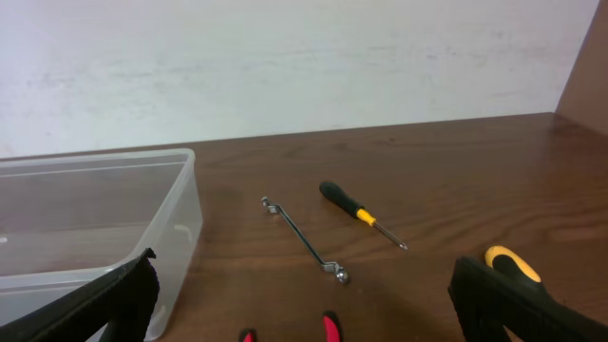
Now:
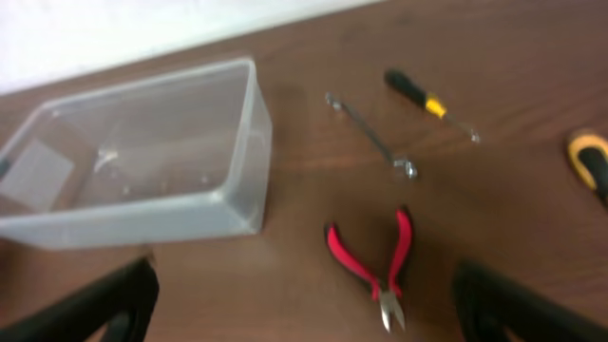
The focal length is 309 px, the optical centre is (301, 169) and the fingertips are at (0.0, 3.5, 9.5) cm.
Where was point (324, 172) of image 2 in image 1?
[250, 272]
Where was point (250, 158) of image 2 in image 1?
[168, 251]
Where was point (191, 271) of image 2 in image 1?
out of view
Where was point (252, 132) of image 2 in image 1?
[176, 217]
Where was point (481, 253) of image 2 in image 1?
out of view
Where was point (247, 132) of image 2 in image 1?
[169, 212]
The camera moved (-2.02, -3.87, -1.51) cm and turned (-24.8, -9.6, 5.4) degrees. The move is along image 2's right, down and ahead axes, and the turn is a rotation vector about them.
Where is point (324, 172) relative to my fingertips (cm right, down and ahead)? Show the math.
In image 1: (250, 272)
Lens distortion: small
Corrected for the turn = (250, 272) rotated by (24.8, 9.6, -5.4) degrees = (307, 136)
Parallax in y = 136 − 172 = -36 px
Pixels from centre = 136 − 169 = -33 px
Depth = (focal length × move down − pixels from centre × move ahead) ÷ parallax = (309 × (-3.87) − (-33) × (-1.51)) ÷ (-36) = (-1195.83 − 49.83) ÷ (-36) = -1245.66 ÷ (-36) = 34.6 cm
Right of the camera = (x − centre x) × depth ÷ focal length = (324 − 301) × 34.6 ÷ 309 = 2.6 cm
Down from the camera = (y − centre y) × depth ÷ focal length = (172 − 169) × 34.6 ÷ 309 = 0.3 cm
From the fingertips = (right, down, depth) − fingertips = (2.6, 0.3, 34.6) − (0.0, 3.5, 9.5) = (2.6, -3.2, 25.1) cm
Between the fingers? no
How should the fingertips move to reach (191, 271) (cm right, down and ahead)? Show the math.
In image 1: out of view, so can't triangulate
Depth ≈ 32.1 cm
Right of the camera = (x − centre x) × depth ÷ focal length = (191 − 301) × 32.1 ÷ 309 = -11.4 cm
Down from the camera = (y − centre y) × depth ÷ focal length = (271 − 169) × 32.1 ÷ 309 = 10.6 cm
From the fingertips = (right, down, depth) − fingertips = (-11.4, 10.6, 32.1) − (0.0, 3.5, 9.5) = (-11.4, 7.1, 22.6) cm
Between the fingers? no
